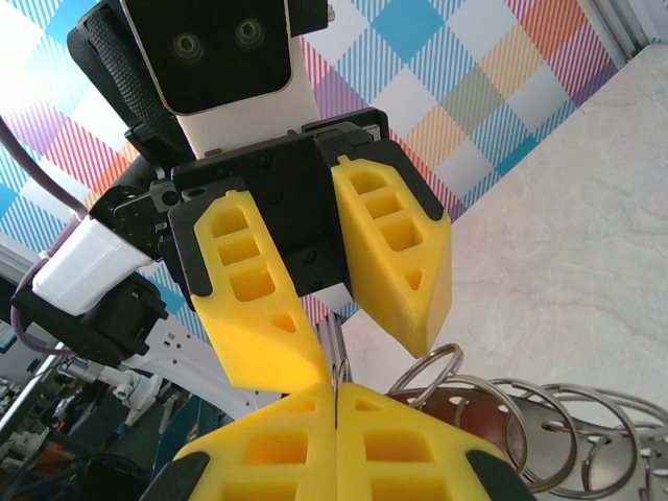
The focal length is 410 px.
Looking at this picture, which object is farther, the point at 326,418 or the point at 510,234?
the point at 510,234

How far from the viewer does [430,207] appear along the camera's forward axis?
123mm

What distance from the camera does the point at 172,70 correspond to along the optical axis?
0.12 metres

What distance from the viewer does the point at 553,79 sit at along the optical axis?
2.366 feet

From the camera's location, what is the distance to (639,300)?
16.60 inches

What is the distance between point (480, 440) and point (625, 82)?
0.77m

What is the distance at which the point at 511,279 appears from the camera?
56.7 centimetres

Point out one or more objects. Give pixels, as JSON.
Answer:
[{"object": "keyring", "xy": [543, 423]}]

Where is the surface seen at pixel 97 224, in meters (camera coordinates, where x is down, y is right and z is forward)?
(-0.019, -0.166, 0.292)

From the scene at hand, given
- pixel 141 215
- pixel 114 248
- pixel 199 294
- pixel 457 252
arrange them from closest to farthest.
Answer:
pixel 199 294
pixel 141 215
pixel 114 248
pixel 457 252

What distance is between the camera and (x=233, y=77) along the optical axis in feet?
0.43

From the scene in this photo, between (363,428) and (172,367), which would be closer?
(363,428)

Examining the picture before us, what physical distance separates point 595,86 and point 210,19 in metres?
0.84

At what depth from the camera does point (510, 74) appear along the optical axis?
708mm

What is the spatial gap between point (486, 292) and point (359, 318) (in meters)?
0.28

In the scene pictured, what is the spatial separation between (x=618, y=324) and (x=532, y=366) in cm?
9.8

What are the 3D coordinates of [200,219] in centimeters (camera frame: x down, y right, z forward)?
(-1.0, -3.9, 12.3)

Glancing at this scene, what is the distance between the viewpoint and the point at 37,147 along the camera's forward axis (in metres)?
0.68
